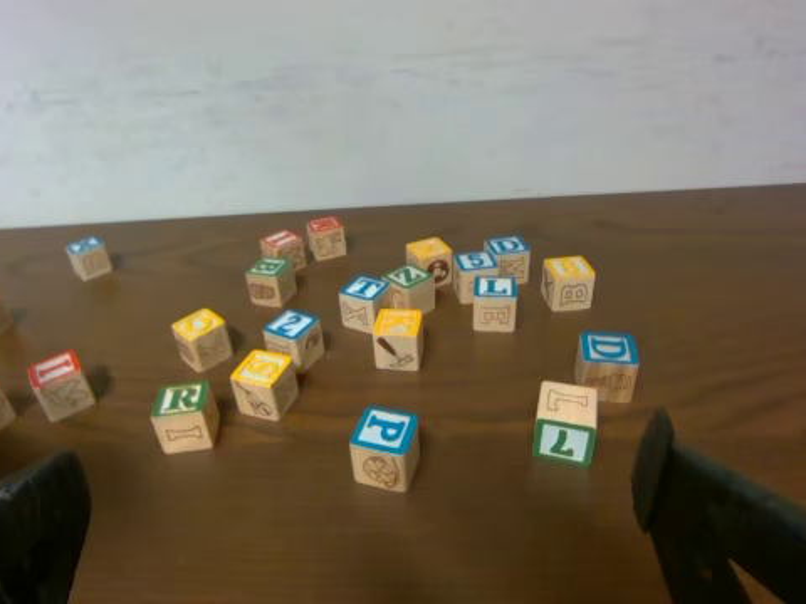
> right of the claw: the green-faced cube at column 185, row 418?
No
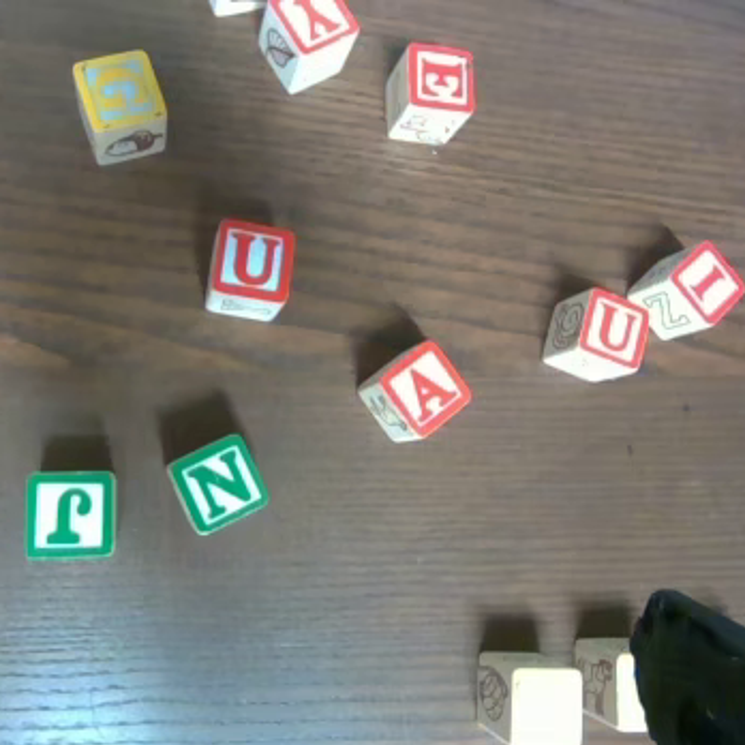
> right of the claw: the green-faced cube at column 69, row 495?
No
